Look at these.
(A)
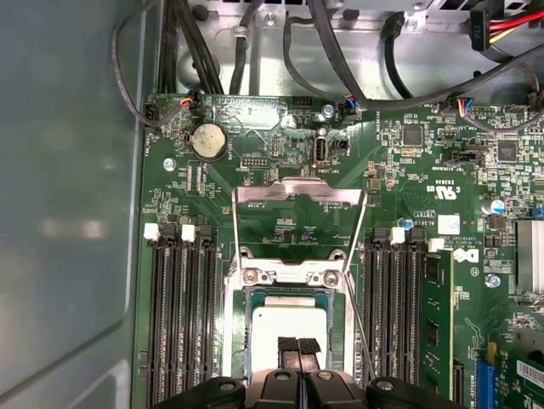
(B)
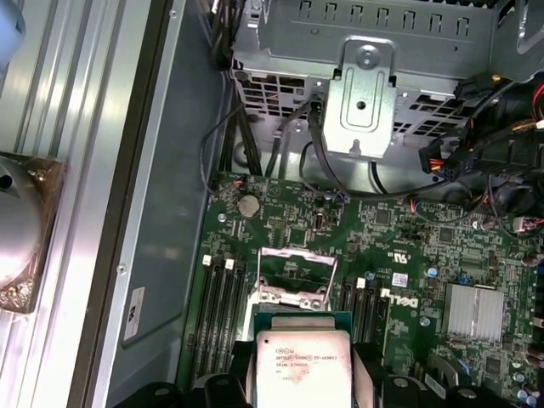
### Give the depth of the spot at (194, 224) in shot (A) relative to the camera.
It's about 20.0 cm away.

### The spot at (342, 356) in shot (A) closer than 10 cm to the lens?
Nope

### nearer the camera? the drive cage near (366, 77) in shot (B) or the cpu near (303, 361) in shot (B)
That would be the cpu.

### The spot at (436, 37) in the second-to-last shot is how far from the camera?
About 22.3 cm.

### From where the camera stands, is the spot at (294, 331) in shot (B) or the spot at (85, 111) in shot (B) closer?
The spot at (294, 331) in shot (B) is nearer.

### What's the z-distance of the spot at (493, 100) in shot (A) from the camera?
The camera is 21.9 cm from the spot at (493, 100) in shot (A).

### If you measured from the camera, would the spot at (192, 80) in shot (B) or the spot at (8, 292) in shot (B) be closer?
The spot at (192, 80) in shot (B) is closer.

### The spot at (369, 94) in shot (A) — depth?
Its depth is about 21.9 cm.

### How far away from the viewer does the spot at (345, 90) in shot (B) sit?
The depth is 23.9 cm.

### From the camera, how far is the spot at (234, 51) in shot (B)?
It's roughly 25.0 cm from the lens.

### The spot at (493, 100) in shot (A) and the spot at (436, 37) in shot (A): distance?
Straight line: 5.6 cm.

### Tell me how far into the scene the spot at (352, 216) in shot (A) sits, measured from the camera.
Roughly 20.1 cm from the viewpoint.

